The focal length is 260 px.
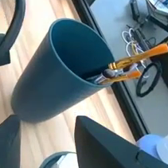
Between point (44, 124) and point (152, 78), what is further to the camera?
point (152, 78)

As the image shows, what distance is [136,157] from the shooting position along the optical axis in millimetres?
76

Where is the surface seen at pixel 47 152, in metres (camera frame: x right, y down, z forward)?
(-0.047, 0.087, 0.325)

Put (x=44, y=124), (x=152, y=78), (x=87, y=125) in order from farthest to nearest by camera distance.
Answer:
(x=152, y=78), (x=44, y=124), (x=87, y=125)

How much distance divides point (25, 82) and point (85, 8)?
31.1 cm

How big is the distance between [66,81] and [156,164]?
182 mm

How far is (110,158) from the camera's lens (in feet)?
0.250

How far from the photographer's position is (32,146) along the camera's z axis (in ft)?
1.036

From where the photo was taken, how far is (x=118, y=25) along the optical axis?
2.595 m

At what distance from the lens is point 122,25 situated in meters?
2.668

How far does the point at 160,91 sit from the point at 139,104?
14.76 inches

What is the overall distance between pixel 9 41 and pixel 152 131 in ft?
6.443

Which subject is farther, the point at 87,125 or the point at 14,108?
the point at 14,108

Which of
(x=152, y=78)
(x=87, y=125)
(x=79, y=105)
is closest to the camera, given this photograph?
(x=87, y=125)

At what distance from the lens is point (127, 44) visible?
8.235 ft

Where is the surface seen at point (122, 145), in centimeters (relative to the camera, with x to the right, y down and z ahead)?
(1.2, 1.9, 8.3)

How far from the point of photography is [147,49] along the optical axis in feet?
8.502

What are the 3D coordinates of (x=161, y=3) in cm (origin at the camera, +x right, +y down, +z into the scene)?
(78.8, -84.6, 302.1)

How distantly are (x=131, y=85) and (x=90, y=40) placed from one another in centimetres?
189.1

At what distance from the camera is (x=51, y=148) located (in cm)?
33.3

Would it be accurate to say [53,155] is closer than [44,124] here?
Yes

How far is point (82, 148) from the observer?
0.328ft

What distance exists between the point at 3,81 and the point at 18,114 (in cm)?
5.4
